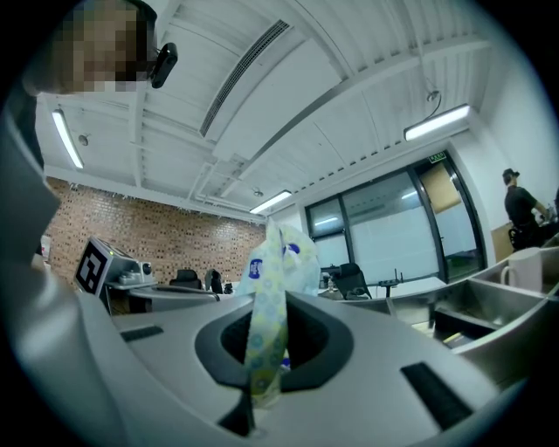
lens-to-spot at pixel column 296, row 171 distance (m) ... 2.63
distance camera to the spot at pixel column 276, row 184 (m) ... 3.02
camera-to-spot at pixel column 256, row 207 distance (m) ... 3.12
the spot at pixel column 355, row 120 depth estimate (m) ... 1.50
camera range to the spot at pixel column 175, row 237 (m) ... 2.56
